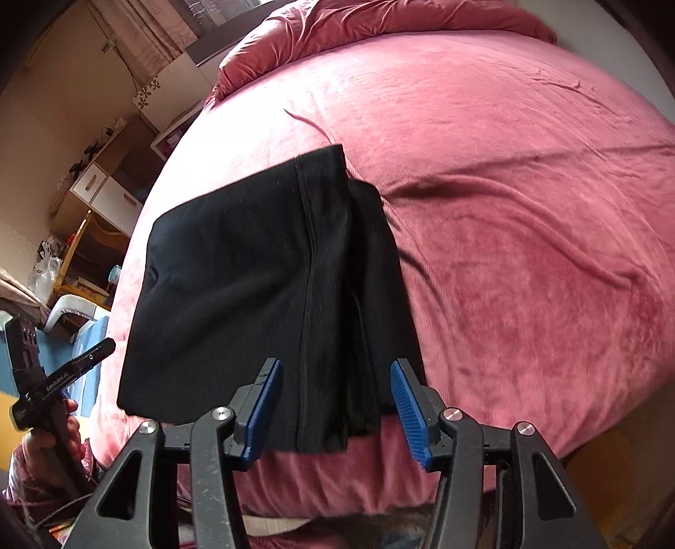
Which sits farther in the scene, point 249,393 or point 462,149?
point 462,149

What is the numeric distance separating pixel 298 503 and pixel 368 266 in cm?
18.2

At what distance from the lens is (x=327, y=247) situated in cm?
18.4

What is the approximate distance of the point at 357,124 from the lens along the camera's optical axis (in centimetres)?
28.5

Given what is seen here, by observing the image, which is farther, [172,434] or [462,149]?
[462,149]

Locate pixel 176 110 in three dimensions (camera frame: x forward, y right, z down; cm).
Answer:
(120.4, -111.3, -129.0)

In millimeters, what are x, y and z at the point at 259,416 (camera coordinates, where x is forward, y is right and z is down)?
(77, -26, 40)

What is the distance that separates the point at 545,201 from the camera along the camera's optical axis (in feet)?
0.551

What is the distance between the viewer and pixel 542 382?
126mm

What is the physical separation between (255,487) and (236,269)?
18.1cm

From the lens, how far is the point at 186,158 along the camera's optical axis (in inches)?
19.22

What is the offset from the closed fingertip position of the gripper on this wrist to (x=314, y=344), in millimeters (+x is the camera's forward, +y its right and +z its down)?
(36, -15, -5)

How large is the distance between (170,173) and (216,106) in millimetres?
457

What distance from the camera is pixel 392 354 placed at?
0.155 m

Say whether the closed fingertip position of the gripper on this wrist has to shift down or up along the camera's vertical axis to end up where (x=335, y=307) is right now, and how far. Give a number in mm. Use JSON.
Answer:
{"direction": "up", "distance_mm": 29}

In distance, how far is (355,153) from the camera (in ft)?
0.852

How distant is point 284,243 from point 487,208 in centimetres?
17.3

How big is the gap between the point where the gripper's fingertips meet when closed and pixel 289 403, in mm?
57

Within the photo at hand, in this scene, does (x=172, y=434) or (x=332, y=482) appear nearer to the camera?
(x=172, y=434)

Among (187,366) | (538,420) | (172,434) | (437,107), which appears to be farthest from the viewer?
(437,107)

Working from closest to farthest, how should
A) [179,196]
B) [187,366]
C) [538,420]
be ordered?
[538,420] → [187,366] → [179,196]

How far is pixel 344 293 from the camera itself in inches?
6.78

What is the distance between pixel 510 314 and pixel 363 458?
0.458 ft

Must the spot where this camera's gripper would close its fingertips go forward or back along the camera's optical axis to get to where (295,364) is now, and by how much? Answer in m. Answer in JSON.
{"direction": "forward", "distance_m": 0.039}

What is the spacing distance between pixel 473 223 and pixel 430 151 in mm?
97

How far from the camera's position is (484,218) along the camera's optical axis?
18.4cm

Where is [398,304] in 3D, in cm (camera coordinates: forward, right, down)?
(16.9, 4.1, 0.6)
